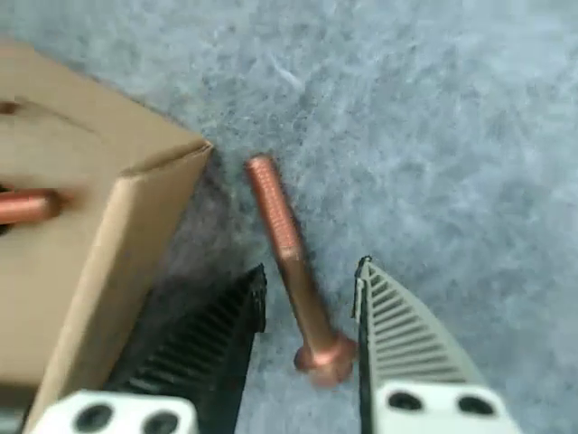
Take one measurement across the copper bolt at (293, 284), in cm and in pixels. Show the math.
True size ~ 7.5 cm
Endpoints: (254, 197), (338, 382)
Size in pixels = sqrt((338 - 254)**2 + (382 - 197)**2) = 203 px
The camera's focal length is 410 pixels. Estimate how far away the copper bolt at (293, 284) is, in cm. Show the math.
Distance from the camera = focal length * true size / size in pixels = 410 * 7.5 / 203 = 15.1 cm
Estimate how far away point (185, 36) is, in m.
0.14
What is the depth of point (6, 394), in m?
0.17
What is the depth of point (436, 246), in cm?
14.8
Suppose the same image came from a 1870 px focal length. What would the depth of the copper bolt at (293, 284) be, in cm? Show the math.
Distance from the camera = focal length * true size / size in pixels = 1870 * 7.5 / 203 = 69.1 cm
